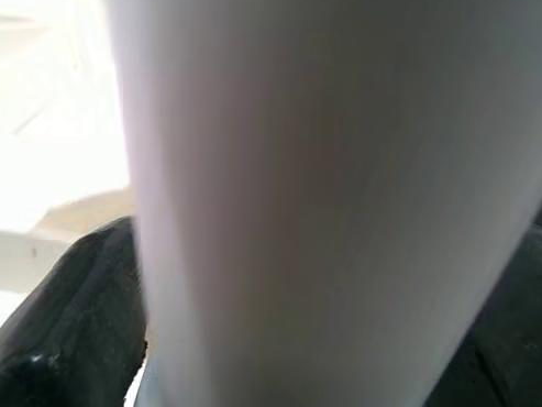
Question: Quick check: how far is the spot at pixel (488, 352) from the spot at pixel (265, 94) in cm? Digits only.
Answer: 5.0

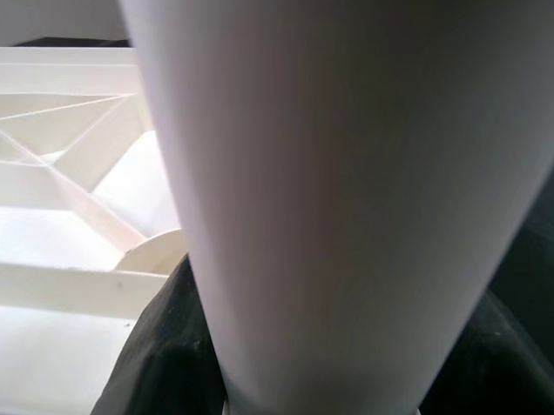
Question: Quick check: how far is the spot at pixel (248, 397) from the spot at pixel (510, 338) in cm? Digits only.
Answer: 4.6

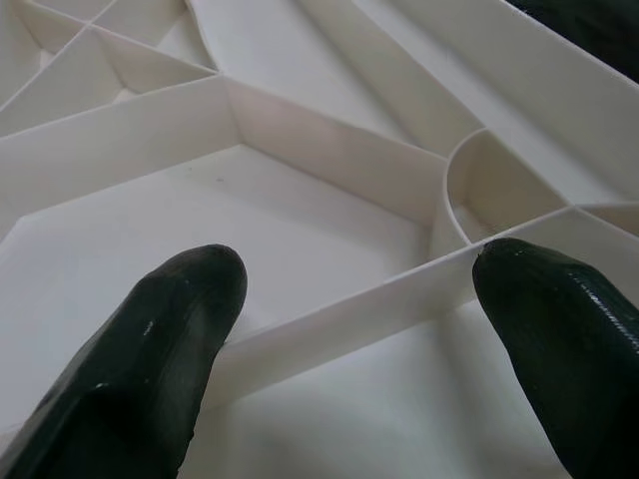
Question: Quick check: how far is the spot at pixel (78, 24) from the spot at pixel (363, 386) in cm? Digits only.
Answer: 20.9

